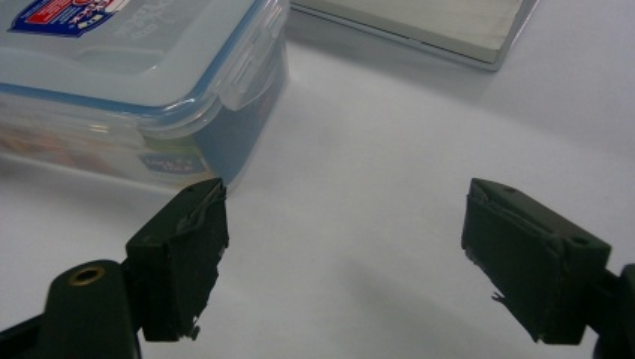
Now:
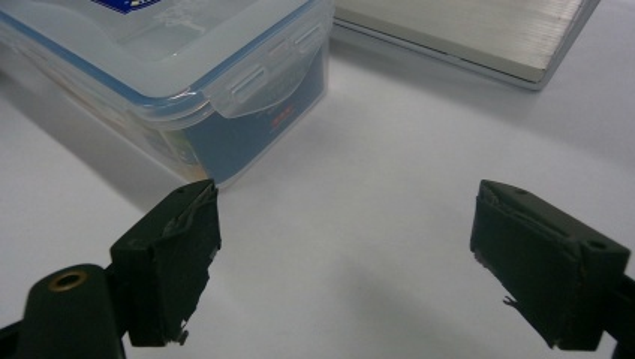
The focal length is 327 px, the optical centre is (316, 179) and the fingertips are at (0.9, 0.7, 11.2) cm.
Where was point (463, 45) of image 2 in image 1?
[423, 29]
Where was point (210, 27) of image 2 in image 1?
[181, 31]
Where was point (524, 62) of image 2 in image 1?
[480, 43]
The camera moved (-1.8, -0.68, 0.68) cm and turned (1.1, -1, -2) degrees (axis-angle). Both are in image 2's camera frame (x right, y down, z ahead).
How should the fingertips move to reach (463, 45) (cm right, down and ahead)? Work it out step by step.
Same point in image 1: (423, 29)
Lens distortion: small
With the camera's turn undone = (423, 29) rotated by (-1.1, 1, 2) degrees = (433, 40)
Shift in x = 433 − 463 = -30 px
Pixels from centre = 433 − 316 = 117 px
Depth = (focal length × move right − pixels from centre × move ahead) ÷ shift = (327 × (-1.8) − 117 × 0.68) ÷ (-30) = (-588.6 − 79.56) ÷ (-30) = -668.16 ÷ (-30) = 22.3 cm
Right of the camera = (x − centre x) × depth ÷ focal length = (463 − 316) × 22.3 ÷ 327 = 10.0 cm
Down from the camera = (y − centre y) × depth ÷ focal length = (45 − 179) × 22.3 ÷ 327 = -9.1 cm
Offset = (right, down, depth) − fingertips = (10.0, -9.1, 22.3) − (0.9, 0.7, 11.2) = (9.1, -9.8, 11.1) cm
Would closing now pinch that exact spot? no
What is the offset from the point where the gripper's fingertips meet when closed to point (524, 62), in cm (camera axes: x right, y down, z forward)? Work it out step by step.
Same point in image 1: (480, 43)
Lens distortion: small
With the camera's turn undone = (480, 43) rotated by (-1.1, 1, 2) degrees = (490, 55)
Shift in x = 490 − 524 = -34 px
Pixels from centre = 490 − 316 = 174 px
Depth = (focal length × move right − pixels from centre × move ahead) ÷ shift = (327 × (-1.8) − 174 × 0.68) ÷ (-34) = (-588.6 − 118.32) ÷ (-34) = -706.92 ÷ (-34) = 20.8 cm
Right of the camera ≈ 13.4 cm
Down from the camera ≈ -7.6 cm
Offset = (right, down, depth) − fingertips = (13.4, -7.6, 20.8) − (0.9, 0.7, 11.2) = (12.5, -8.3, 9.6) cm
Would closing now pinch that exact spot? no
